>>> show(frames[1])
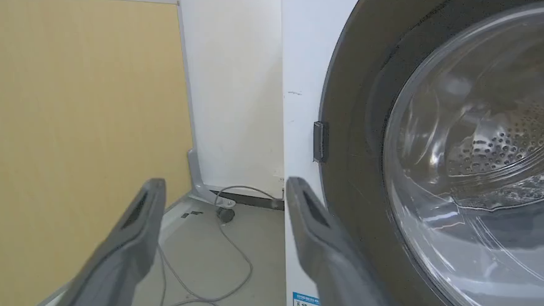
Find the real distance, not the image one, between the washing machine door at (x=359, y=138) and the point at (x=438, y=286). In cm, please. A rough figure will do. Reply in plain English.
Straight line: 26 cm.
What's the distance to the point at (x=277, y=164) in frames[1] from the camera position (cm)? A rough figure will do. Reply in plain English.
I'd estimate 112 cm.
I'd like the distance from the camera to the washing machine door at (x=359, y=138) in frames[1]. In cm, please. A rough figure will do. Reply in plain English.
That's 45 cm.
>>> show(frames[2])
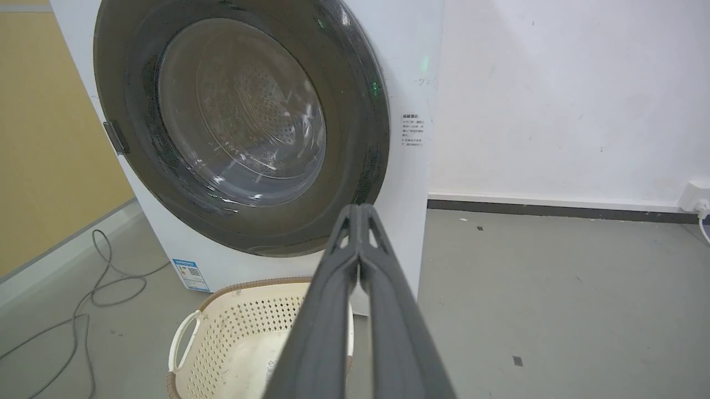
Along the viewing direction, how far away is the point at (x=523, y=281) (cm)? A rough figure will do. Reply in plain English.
Maybe 73 cm.
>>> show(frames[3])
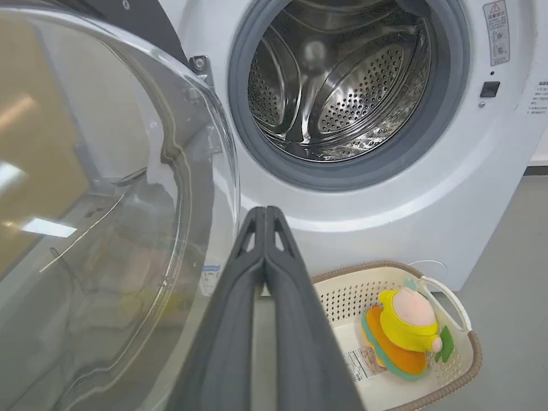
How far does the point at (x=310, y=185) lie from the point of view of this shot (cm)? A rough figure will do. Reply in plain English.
Looks like 49 cm.
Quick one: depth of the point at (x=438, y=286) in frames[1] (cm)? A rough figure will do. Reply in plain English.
That's 49 cm.
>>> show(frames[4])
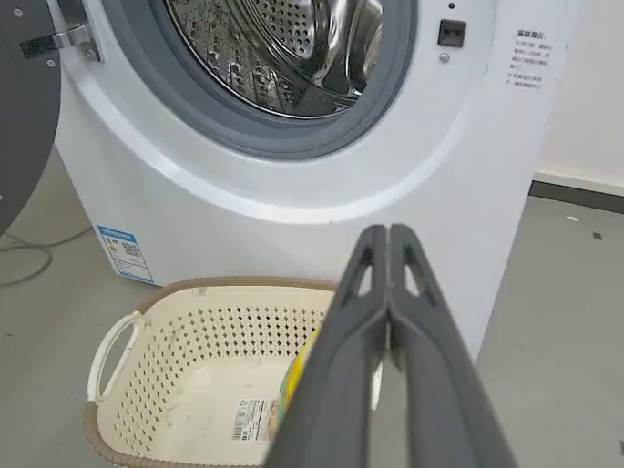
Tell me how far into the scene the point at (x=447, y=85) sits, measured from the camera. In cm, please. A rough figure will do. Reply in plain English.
It's about 40 cm away.
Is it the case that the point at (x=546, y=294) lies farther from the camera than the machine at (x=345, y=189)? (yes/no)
yes
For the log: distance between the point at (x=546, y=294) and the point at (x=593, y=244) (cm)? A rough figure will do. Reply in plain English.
About 20 cm.
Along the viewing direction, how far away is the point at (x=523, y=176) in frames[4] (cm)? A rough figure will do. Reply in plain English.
Somewhere near 40 cm.
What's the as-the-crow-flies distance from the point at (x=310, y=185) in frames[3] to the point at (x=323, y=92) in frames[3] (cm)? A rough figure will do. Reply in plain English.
Close to 38 cm.
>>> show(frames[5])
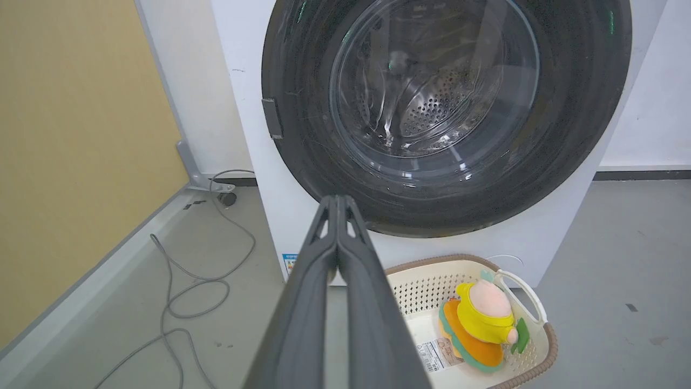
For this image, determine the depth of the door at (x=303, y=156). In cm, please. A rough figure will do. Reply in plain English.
Around 44 cm.
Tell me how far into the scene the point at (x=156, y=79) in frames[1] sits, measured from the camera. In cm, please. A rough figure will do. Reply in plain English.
The camera is 94 cm from the point at (x=156, y=79) in frames[1].
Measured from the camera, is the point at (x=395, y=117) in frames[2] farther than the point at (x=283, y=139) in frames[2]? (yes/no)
no
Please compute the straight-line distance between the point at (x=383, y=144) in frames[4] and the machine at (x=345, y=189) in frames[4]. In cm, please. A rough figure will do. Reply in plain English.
~8 cm
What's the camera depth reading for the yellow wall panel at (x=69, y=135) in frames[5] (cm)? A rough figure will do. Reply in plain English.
About 64 cm.
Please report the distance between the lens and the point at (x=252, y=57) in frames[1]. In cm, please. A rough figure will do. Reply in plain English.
100 cm, roughly.
